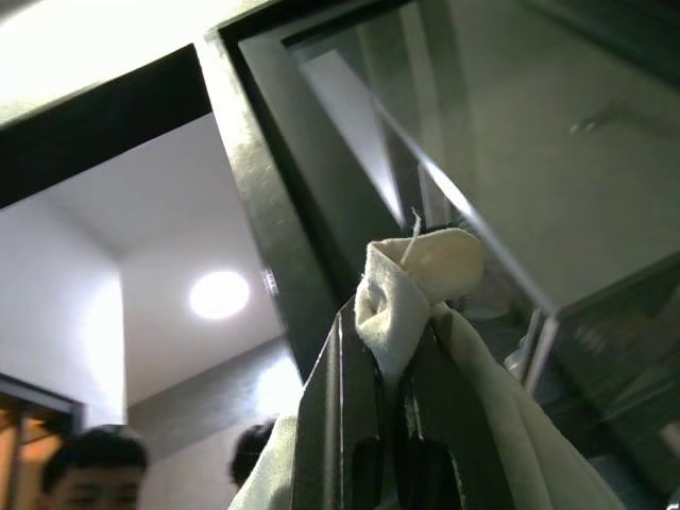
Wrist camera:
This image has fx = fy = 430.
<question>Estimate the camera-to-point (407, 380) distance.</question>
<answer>7.4 cm.</answer>
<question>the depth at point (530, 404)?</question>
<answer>8.1 cm.</answer>
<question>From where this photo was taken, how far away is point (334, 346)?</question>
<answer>7.9 cm.</answer>
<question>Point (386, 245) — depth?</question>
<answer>9.1 cm.</answer>
